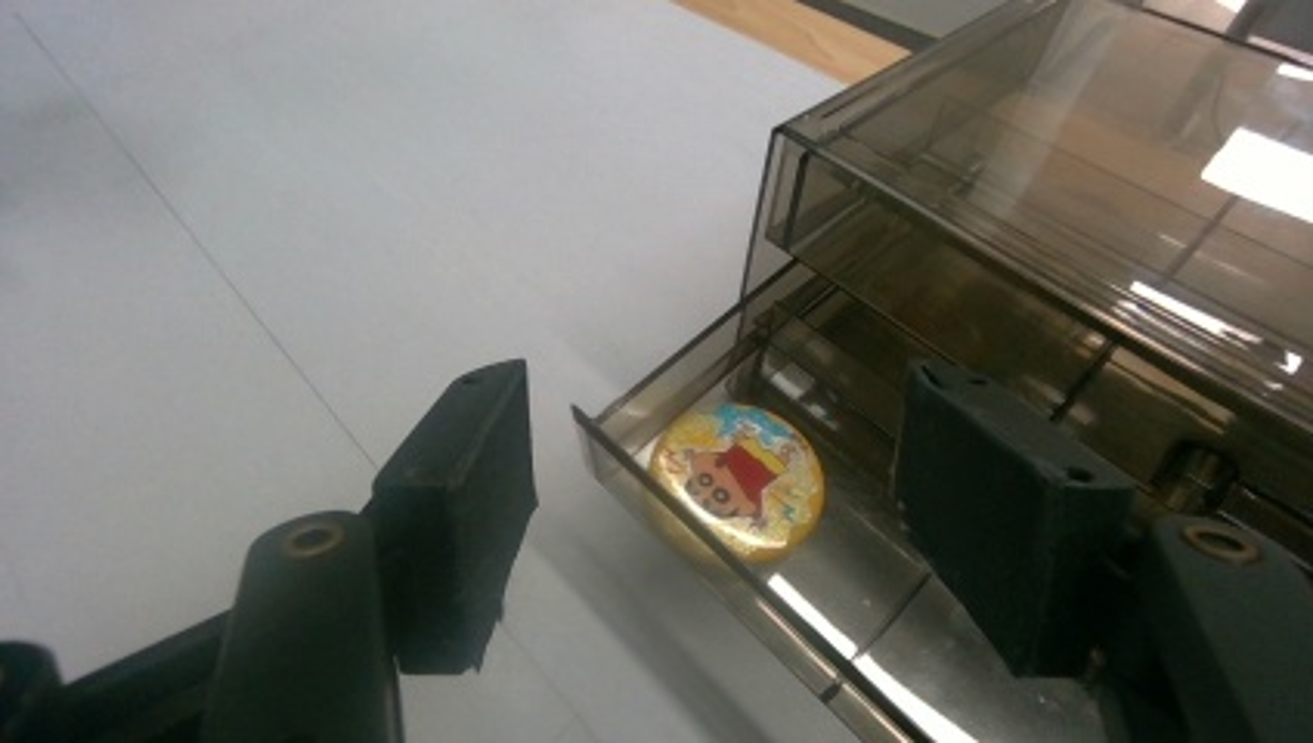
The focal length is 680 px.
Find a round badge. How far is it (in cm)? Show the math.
Position in the image: (735, 465)
Edge pixels: (688, 415), (806, 533)
Size in the image = √((806 - 688)² + (533 - 415)²) = 167 px
True size ≈ 4.2 cm
Depth = focal length × true size / size in the image = 680 × 4.2 / 167 = 17.1 cm
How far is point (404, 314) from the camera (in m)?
0.252
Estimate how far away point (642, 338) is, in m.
0.250
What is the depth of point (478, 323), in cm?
25.1
